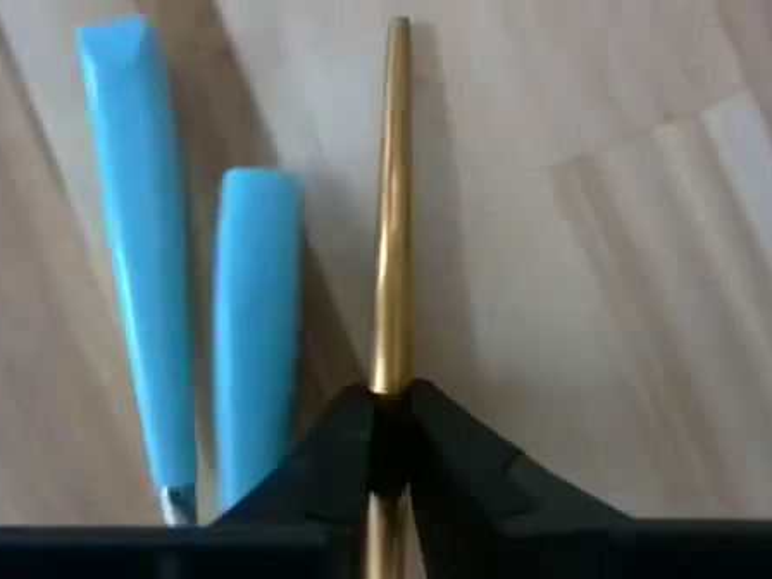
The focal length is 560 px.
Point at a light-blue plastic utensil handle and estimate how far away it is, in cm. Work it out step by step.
Location: (119, 49)
Endpoints: (114, 258), (184, 247)
Size in pixels = √((184 − 114)² + (258 − 247)²) = 71 px
Physical size ≈ 1.2 cm
Depth = focal length × physical size / size in pixels = 560 × 1.2 / 71 = 9.5 cm
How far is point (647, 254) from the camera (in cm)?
9.7
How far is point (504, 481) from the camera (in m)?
0.067
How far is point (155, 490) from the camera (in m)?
0.107
